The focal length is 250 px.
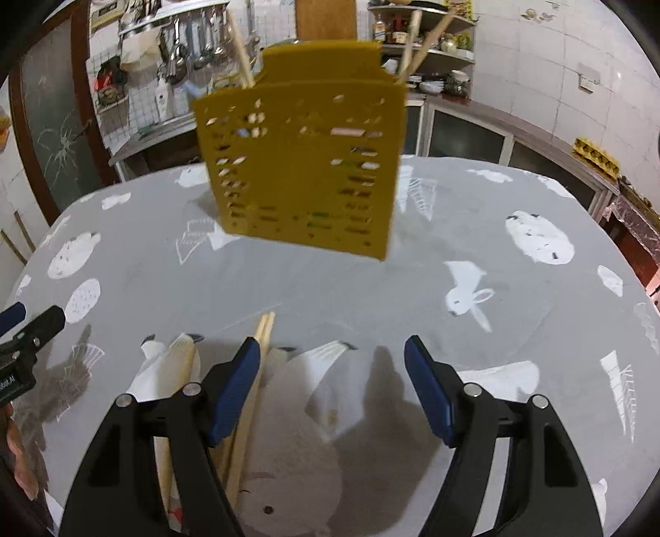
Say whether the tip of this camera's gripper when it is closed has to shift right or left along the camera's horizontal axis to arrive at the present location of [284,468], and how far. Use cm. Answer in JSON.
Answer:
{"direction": "left", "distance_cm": 2.4}

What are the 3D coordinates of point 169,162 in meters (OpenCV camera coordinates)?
(-0.645, -0.434, 0.801)

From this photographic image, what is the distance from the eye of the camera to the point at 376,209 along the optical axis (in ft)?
0.557

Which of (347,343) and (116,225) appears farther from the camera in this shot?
(116,225)

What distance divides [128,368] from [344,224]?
0.193 m

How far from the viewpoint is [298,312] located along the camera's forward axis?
6.42 inches

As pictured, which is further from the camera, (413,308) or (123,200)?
(123,200)

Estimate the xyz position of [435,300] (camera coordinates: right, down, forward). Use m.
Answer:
(0.073, 0.021, 0.166)

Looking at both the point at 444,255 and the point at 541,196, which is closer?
the point at 444,255

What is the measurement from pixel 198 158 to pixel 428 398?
1.093m

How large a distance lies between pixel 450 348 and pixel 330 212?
0.124m

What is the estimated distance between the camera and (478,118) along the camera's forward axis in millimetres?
905

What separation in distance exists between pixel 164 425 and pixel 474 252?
0.238 m

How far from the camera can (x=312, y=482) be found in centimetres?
9.1

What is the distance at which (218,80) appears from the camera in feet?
3.172

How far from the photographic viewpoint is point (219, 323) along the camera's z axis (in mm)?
157

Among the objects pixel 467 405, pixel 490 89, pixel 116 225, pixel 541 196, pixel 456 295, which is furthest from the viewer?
pixel 490 89

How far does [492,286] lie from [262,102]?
213mm

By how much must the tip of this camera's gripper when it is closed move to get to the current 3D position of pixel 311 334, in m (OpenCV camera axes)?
(-0.013, 0.002, 0.022)

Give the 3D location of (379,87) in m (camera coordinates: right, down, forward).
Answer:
(0.027, -0.101, 0.112)

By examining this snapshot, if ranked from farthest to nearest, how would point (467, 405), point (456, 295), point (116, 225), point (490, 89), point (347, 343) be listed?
point (490, 89)
point (116, 225)
point (456, 295)
point (347, 343)
point (467, 405)

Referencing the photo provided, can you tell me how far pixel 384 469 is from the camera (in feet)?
0.312

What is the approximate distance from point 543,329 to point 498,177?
25.8 centimetres

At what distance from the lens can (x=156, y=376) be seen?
0.415ft

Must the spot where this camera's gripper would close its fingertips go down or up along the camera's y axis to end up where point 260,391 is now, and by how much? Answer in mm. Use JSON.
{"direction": "down", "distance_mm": 30}

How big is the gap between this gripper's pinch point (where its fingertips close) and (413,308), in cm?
6.5

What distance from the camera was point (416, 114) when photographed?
3.804ft
